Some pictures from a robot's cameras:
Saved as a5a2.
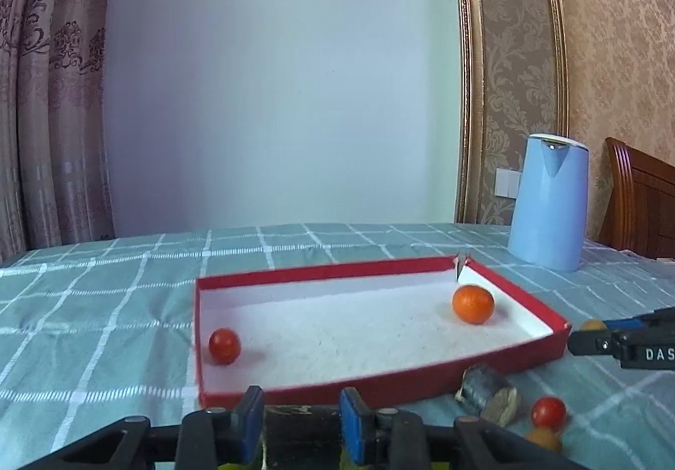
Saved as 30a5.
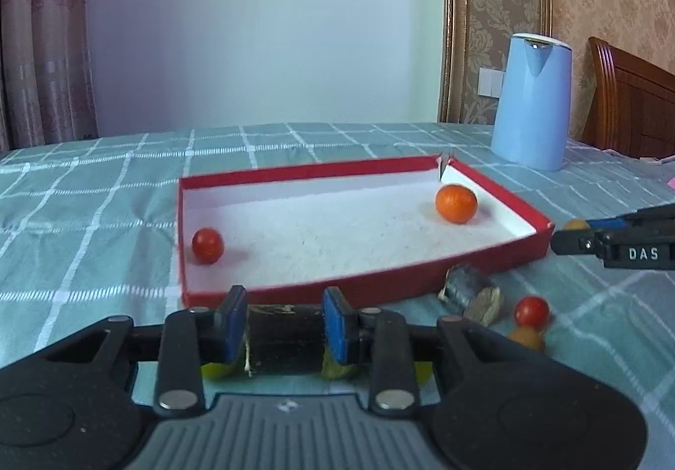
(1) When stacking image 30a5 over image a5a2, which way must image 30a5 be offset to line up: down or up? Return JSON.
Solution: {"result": "down"}
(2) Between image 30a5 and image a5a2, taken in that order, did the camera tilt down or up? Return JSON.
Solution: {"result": "up"}
